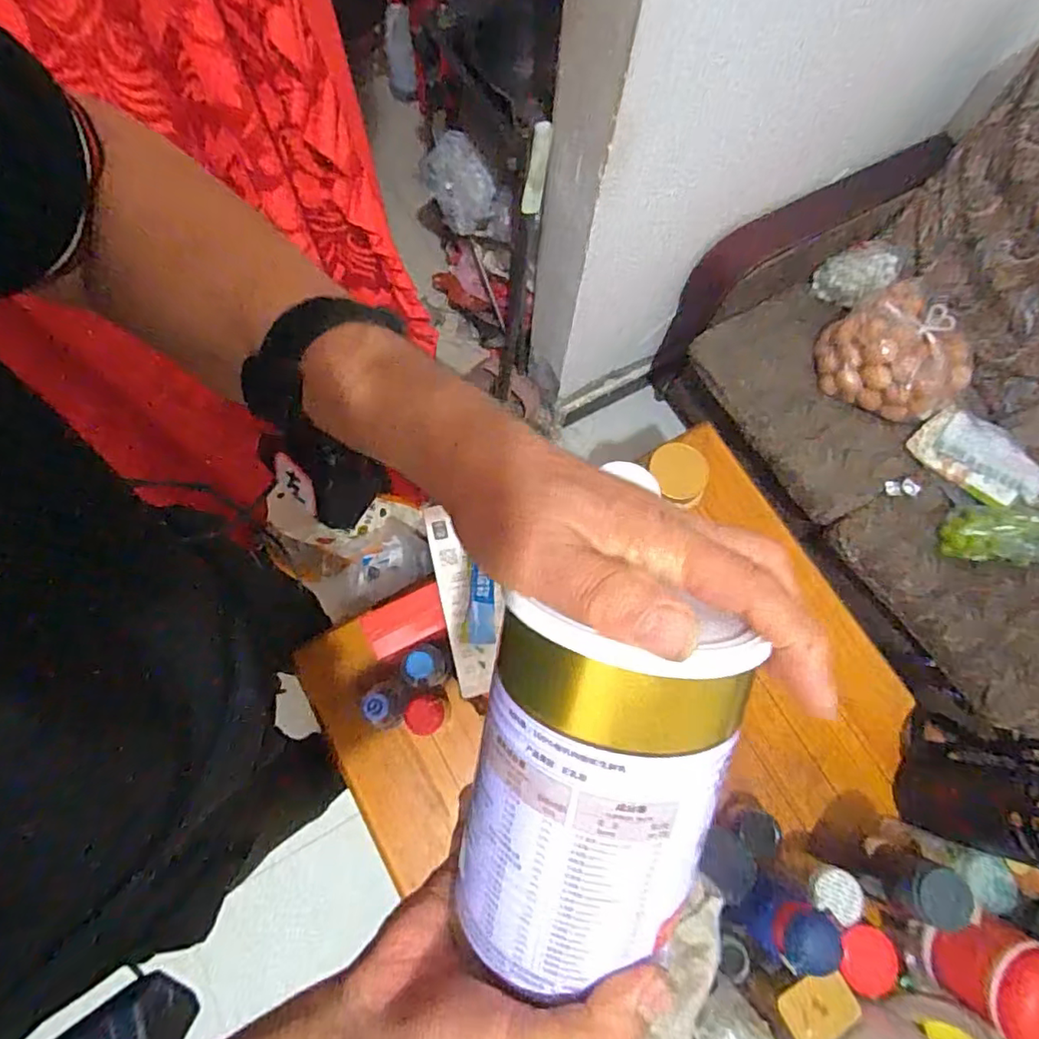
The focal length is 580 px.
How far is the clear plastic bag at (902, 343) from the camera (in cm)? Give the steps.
Endpoints: (826, 395), (955, 318)
Physical size ≈ 31.3 cm
Apparent size = sqrt((955 - 826)^2 + (395 - 318)^2) = 150 px
Depth = focal length * physical size / apparent size = 580 * 31.3 / 150 = 121.0 cm
